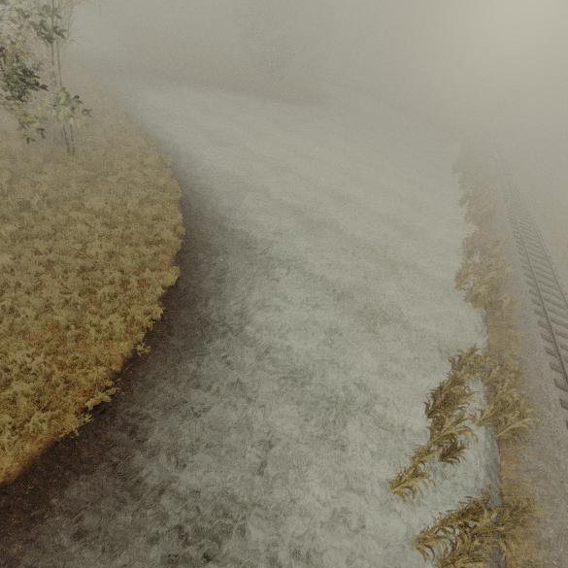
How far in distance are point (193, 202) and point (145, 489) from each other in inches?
515

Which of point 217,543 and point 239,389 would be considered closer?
point 217,543

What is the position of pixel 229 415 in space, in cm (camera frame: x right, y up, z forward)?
(-153, -372, 870)

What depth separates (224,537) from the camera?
6695mm

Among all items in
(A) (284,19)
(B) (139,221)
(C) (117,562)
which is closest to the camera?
(C) (117,562)

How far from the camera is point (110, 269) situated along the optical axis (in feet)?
36.2

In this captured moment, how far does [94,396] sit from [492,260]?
20165 millimetres

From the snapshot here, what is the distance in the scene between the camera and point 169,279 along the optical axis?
437 inches

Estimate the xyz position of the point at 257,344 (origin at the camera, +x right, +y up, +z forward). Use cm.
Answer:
(-91, -211, 1080)

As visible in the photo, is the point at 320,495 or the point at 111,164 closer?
the point at 320,495

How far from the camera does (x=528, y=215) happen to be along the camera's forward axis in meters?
27.9

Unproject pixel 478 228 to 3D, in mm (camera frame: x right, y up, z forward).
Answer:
(15384, 4357, 24564)

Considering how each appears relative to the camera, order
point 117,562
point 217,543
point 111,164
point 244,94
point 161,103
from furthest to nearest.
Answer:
point 244,94 > point 161,103 > point 111,164 > point 217,543 > point 117,562

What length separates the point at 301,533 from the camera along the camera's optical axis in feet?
23.3

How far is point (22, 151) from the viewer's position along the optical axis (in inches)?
603

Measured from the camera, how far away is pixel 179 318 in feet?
34.8

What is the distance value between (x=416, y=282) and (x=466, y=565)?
12245mm

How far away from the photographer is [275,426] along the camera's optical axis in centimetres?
881
